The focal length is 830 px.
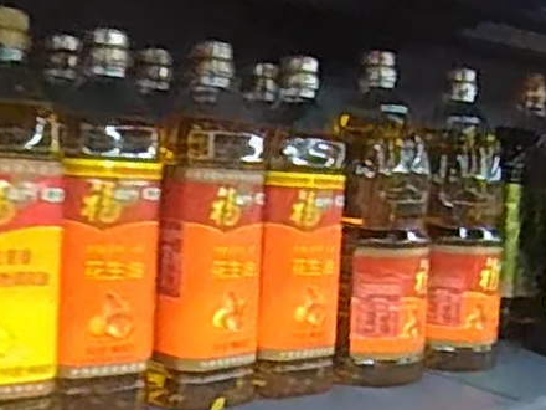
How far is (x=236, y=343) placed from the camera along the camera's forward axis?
1.958 ft

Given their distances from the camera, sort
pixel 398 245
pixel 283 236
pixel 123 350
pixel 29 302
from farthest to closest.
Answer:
1. pixel 398 245
2. pixel 283 236
3. pixel 123 350
4. pixel 29 302

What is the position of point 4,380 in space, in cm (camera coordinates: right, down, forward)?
(-15.5, 10.1, 48.8)

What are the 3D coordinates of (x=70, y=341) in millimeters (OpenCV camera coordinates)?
(-127, 85, 528)

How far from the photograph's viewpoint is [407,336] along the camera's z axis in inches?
26.74

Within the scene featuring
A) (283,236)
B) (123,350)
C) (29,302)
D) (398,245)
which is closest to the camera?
(29,302)

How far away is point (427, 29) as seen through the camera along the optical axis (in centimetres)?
83.0

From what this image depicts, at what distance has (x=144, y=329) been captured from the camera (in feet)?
1.839

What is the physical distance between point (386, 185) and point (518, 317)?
34.1 cm

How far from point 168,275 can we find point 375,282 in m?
0.180

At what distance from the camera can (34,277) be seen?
497 mm

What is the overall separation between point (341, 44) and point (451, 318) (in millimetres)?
315

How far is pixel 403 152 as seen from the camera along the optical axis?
2.234 feet

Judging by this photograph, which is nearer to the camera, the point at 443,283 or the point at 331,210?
the point at 331,210

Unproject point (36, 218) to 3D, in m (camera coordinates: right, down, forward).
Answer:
(-0.140, 0.008, 0.501)

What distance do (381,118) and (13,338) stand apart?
341mm

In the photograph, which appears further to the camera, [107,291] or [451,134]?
[451,134]

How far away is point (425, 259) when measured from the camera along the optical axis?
68.8 centimetres

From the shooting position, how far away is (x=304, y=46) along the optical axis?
0.889 meters

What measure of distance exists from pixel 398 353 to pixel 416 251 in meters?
0.084

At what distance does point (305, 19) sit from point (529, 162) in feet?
0.937

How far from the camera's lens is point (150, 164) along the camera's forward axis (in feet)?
1.848

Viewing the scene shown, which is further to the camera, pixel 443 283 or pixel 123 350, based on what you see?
pixel 443 283
